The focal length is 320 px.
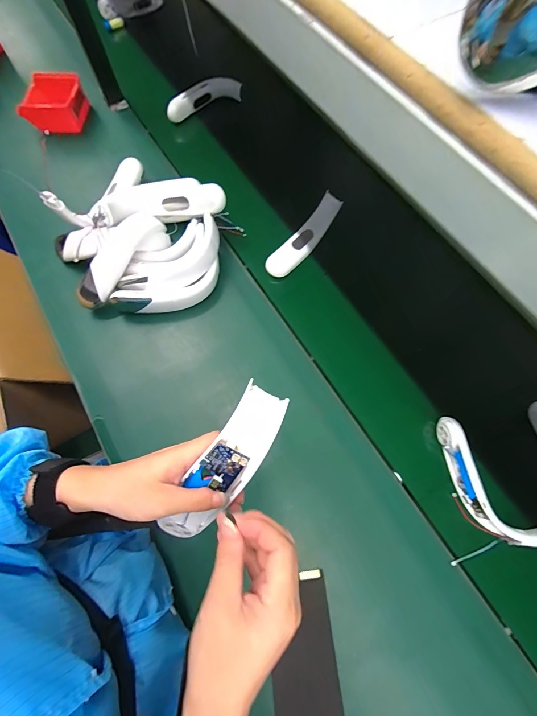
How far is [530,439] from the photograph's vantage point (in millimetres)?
537

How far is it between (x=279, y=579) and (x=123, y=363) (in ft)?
1.680

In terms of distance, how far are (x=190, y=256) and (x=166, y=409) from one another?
286 millimetres

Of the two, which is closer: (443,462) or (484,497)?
(484,497)

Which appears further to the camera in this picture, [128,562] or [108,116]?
[108,116]

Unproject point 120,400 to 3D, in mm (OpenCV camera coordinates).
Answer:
(-271, 78, 581)

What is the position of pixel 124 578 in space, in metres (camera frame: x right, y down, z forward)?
(-0.159, 0.243, 0.350)

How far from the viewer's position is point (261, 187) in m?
1.092

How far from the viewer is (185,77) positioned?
1127mm

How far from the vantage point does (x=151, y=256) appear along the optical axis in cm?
62.4

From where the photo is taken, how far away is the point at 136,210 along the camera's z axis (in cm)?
59.8

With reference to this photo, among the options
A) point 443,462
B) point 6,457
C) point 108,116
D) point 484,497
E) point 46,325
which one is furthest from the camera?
point 108,116

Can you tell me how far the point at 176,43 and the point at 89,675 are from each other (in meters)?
1.540

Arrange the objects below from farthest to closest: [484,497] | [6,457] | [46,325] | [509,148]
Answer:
[46,325] → [484,497] → [6,457] → [509,148]

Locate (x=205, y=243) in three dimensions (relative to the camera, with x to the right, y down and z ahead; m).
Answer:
(-0.119, -0.216, 0.601)

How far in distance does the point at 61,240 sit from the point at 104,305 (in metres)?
0.174

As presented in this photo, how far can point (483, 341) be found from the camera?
0.563 m

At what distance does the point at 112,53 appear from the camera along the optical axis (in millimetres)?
1030

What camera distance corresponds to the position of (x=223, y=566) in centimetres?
22.0

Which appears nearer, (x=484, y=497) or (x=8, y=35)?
(x=484, y=497)

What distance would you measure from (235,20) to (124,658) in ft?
4.912

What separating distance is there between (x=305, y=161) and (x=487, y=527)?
1087mm

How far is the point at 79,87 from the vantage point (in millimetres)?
778
